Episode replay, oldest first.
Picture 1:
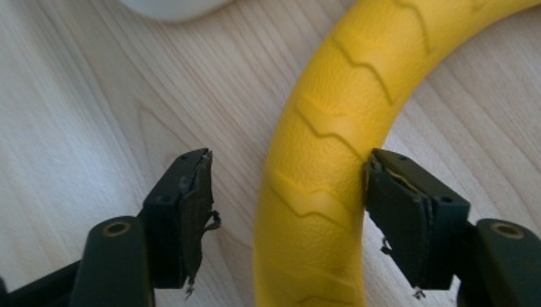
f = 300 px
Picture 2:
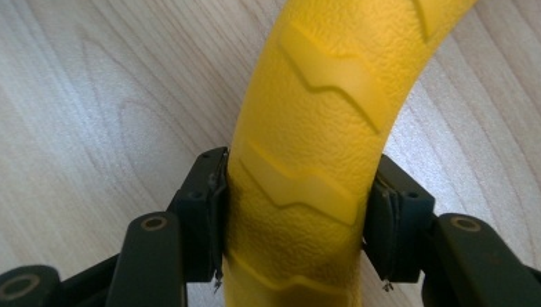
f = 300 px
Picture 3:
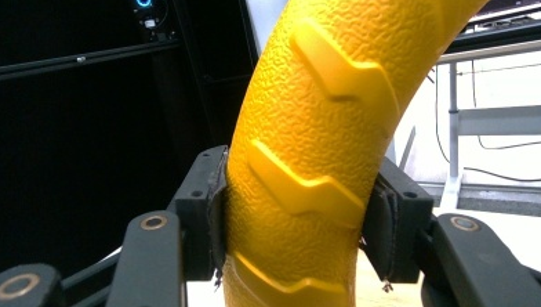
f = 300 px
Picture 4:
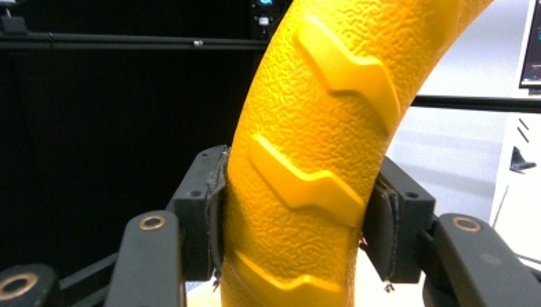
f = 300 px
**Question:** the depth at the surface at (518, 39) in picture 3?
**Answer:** 32.9 inches

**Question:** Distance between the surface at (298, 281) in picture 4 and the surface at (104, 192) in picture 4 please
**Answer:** 43.7 inches

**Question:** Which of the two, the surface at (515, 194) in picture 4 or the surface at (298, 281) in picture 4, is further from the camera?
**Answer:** the surface at (515, 194) in picture 4

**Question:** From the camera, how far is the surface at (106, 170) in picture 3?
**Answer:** 49.0 inches

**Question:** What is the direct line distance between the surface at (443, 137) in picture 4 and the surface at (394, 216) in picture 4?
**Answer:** 67.8 inches

